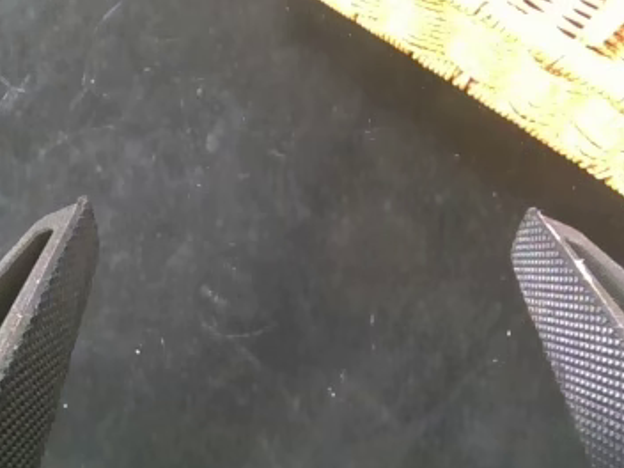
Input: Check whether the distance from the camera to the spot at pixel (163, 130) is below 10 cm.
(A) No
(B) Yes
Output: A
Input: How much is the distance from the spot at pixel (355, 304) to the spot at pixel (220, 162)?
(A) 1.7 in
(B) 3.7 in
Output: B
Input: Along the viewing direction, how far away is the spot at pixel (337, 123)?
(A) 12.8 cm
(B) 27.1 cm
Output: B
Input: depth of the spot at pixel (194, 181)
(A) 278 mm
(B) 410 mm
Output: A
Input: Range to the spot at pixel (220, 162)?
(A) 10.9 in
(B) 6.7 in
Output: A
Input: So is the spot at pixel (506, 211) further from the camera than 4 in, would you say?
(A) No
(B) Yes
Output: B
